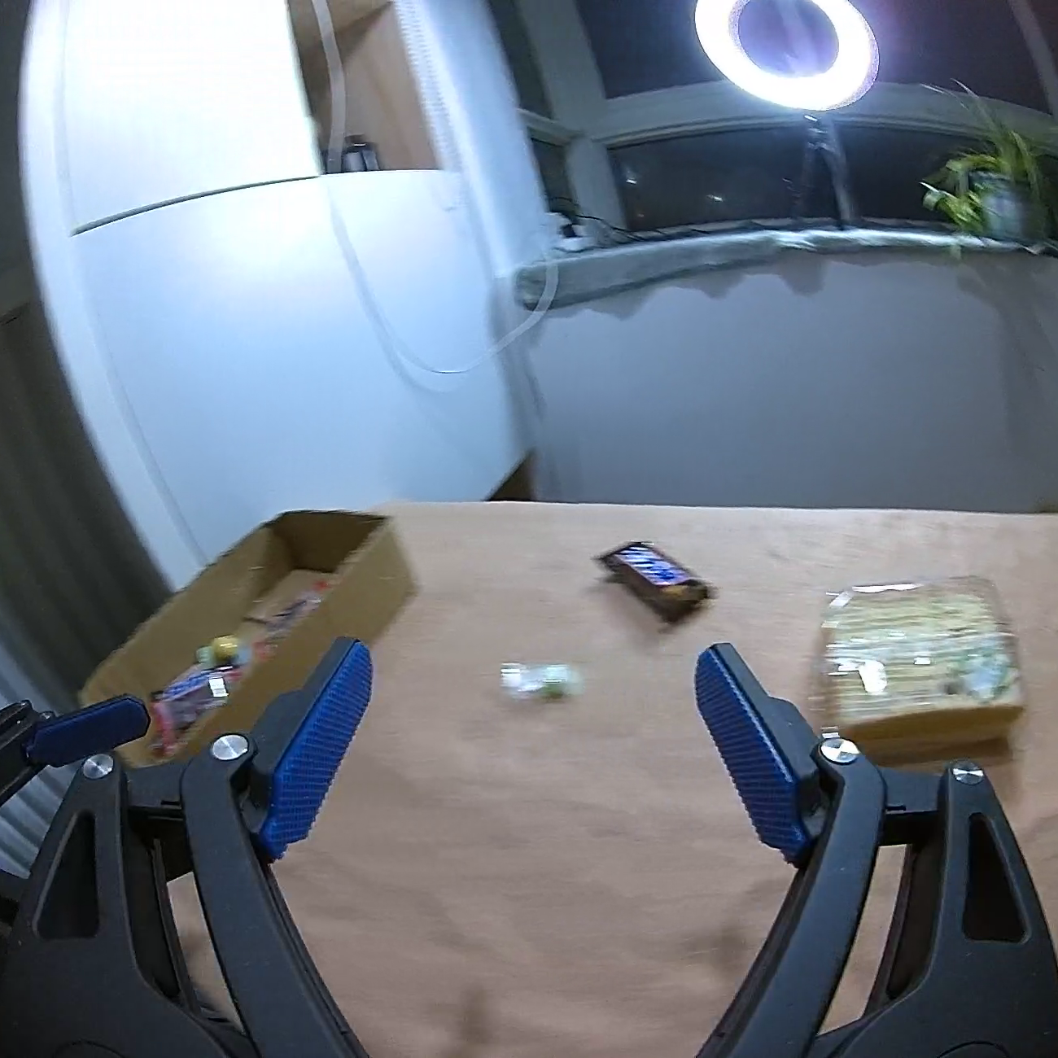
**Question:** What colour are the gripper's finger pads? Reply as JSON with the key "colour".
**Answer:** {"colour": "blue"}

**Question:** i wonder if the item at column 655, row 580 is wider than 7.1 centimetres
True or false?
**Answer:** false

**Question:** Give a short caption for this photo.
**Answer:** Robot gripper facing snacks on a table

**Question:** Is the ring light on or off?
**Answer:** Switched on

